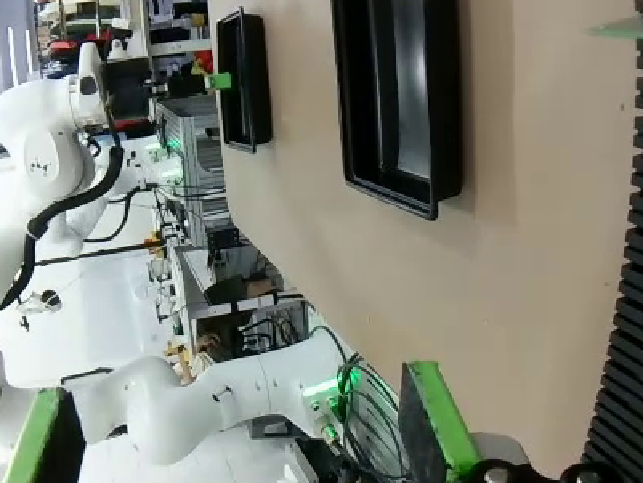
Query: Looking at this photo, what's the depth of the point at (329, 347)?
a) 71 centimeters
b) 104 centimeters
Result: b)
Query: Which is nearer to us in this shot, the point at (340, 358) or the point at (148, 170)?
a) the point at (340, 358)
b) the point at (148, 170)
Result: a)
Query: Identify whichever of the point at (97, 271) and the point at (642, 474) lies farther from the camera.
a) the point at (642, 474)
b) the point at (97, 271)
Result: b)
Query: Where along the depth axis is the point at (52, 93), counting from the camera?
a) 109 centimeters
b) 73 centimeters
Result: b)
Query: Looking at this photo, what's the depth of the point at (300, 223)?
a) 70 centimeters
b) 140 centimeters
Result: a)
